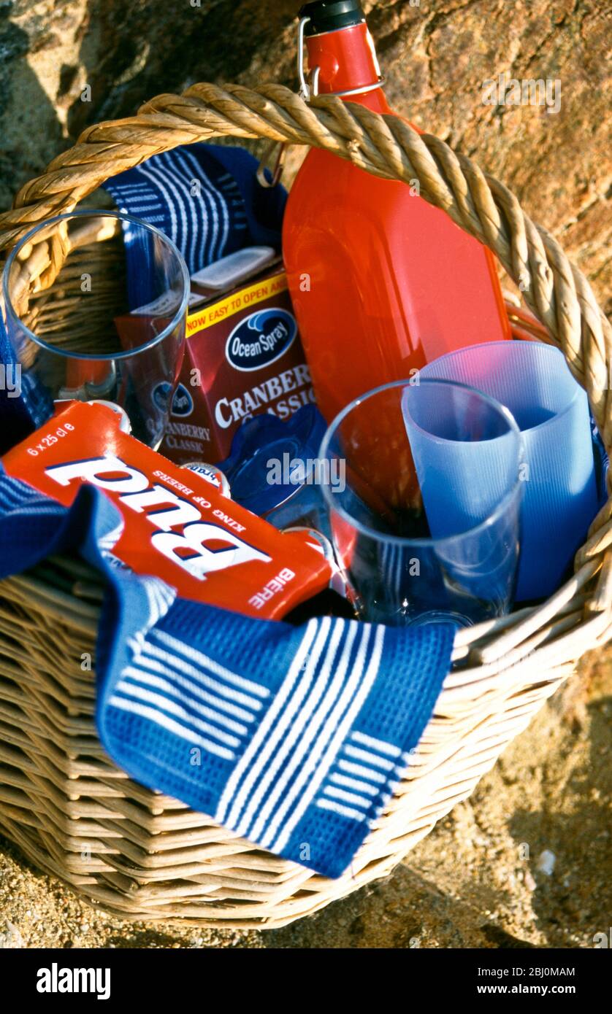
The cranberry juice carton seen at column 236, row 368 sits 82.0 centimeters from the camera.
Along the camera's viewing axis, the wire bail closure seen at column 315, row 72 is 75.5 centimeters out.
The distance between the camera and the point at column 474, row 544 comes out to 66.6 centimeters.
